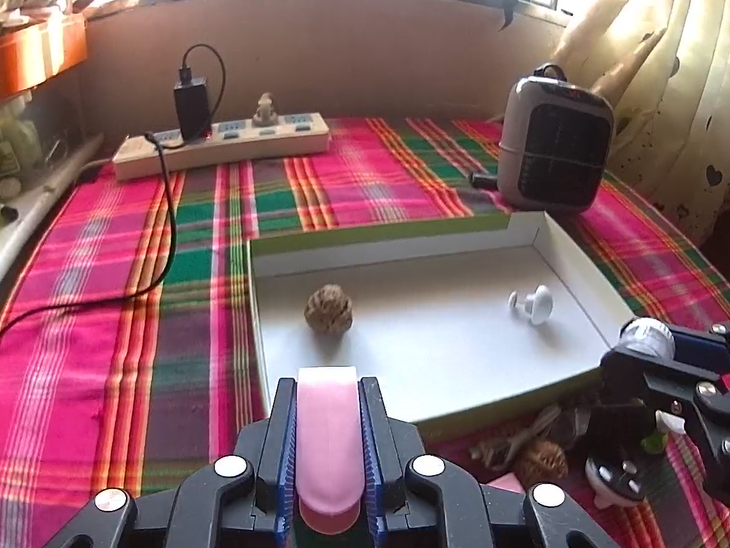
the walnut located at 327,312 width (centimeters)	2.7
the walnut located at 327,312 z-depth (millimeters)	224
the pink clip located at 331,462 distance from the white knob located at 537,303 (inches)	7.8
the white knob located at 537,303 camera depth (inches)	9.1
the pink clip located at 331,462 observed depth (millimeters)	94
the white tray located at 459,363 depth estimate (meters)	0.223
